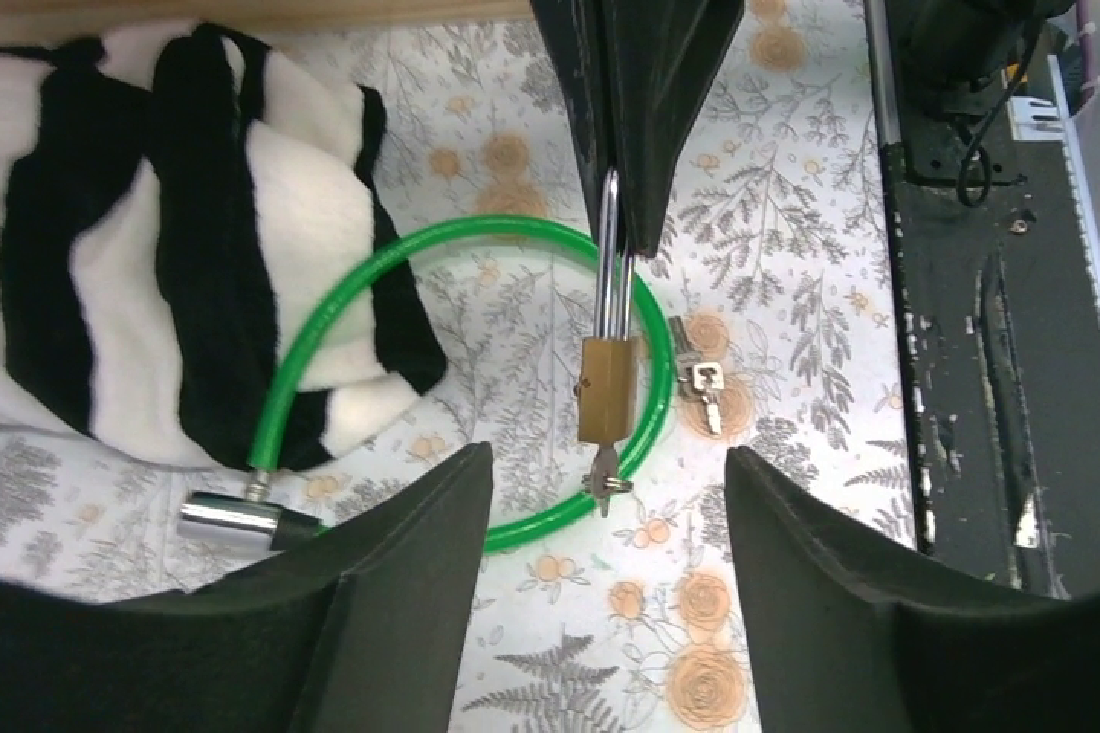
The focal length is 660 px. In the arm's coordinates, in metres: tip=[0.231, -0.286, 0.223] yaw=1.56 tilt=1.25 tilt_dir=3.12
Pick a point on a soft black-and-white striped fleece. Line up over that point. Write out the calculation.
Soft black-and-white striped fleece: at (176, 213)
Going straight down, the gripper lands at: (608, 474)
Offset right in the image ~ -0.217 m
Offset up in the image ~ 0.157 m
Image right, in the arm's axes = (cos(yaw), sin(yaw)) = (cos(1.56), sin(1.56)) = (0.011, 1.000)
Image up, in the arm's axes = (-sin(yaw), cos(yaw)) = (-1.000, 0.011)
Move = offset right * image right + offset up * image up = -0.217 * (0.011, 1.000) + 0.157 * (-1.000, 0.011) = (-0.159, -0.215) m
Target = tip + move = (0.231, -0.286) + (-0.159, -0.215) = (0.072, -0.501) m
Length of the move = sqrt((-0.159)**2 + (-0.215)**2) = 0.267 m
Lined up before moving (within 0.02 m)? 0.267 >= 0.02, so no
